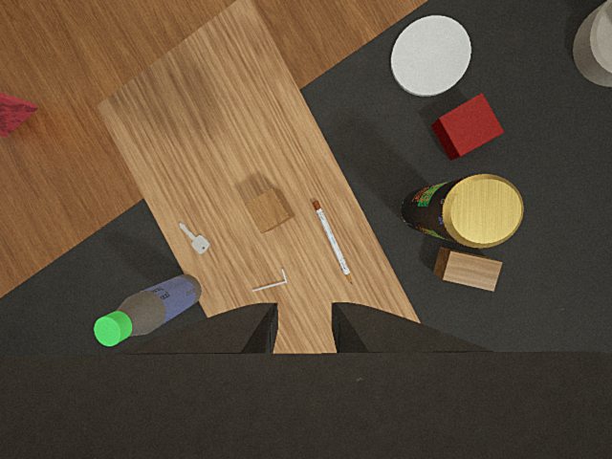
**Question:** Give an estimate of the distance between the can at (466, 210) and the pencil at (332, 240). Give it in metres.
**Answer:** 0.165 metres.

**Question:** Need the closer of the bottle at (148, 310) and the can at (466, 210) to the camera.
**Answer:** The can.

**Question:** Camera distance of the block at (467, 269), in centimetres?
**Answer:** 27.1 centimetres.

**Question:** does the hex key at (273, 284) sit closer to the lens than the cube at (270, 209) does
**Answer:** No.

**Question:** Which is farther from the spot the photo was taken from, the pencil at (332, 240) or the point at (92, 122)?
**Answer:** The point at (92, 122).

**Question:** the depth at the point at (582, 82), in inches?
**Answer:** 10.4 inches.

